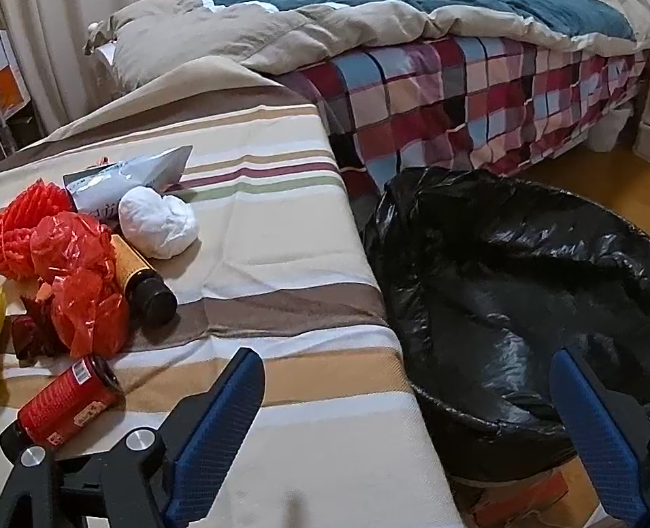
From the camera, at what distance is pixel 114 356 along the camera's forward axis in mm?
189

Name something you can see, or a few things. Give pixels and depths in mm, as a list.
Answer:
- bed (441, 43): 636 mm
- black-lined bin (537, 294): 371 mm
- white wad (158, 220): 223 mm

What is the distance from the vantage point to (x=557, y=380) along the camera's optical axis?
0.095 m

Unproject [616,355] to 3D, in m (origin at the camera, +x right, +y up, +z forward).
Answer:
(0.239, -0.081, 0.283)

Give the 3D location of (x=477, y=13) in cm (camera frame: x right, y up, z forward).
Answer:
(25.2, 44.7, 61.3)

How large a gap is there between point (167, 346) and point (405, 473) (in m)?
0.123

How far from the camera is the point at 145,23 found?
0.741 meters

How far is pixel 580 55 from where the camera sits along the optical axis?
89.3 centimetres

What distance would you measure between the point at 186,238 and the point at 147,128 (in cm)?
22.9

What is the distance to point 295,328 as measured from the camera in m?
0.190

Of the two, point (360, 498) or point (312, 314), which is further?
point (312, 314)

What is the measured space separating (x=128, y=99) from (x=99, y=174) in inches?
8.32

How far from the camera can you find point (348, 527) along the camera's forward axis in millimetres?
124

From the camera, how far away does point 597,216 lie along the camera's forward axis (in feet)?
1.101

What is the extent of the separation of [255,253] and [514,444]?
0.182 metres

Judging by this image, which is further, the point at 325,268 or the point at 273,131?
the point at 273,131

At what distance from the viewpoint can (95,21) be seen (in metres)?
1.508

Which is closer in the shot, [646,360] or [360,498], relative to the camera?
[360,498]
